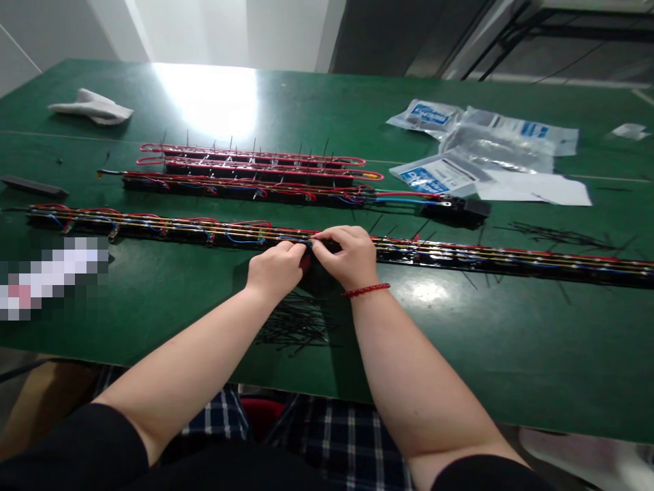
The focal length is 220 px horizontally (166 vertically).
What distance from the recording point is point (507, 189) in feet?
1.982

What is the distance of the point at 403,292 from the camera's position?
39.4cm

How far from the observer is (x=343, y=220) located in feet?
1.484

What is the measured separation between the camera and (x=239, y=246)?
358mm

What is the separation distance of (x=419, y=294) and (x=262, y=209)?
0.335 m

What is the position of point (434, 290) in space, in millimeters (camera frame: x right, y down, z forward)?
(161, 95, 410)

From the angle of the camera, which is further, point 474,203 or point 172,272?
point 474,203

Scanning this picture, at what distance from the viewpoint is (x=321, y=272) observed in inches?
14.33

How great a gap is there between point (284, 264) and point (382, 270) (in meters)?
0.186

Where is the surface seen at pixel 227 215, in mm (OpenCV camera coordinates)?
(-196, -80, 401)

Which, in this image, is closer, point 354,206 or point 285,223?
point 285,223

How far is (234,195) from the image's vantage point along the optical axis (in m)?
0.419

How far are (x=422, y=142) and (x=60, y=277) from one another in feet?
3.048

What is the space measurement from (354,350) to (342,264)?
15.8cm

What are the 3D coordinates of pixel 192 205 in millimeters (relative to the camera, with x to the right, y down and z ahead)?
(-273, -111, 394)

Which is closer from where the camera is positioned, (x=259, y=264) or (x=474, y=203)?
(x=259, y=264)

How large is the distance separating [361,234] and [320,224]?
0.379 feet

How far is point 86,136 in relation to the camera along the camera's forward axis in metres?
0.430

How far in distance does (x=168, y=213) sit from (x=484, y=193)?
0.669 meters

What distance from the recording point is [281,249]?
1.052ft

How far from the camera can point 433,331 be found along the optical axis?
14.63 inches
